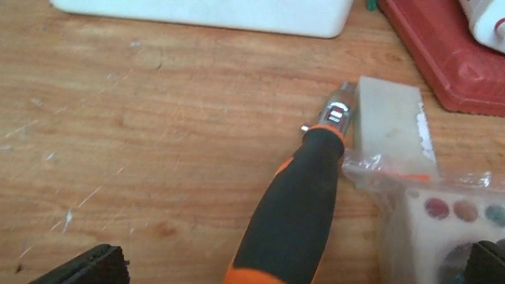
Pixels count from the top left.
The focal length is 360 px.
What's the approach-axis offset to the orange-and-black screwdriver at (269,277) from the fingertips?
It's 3cm.

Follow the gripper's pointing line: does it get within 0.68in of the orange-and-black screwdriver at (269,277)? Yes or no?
No.

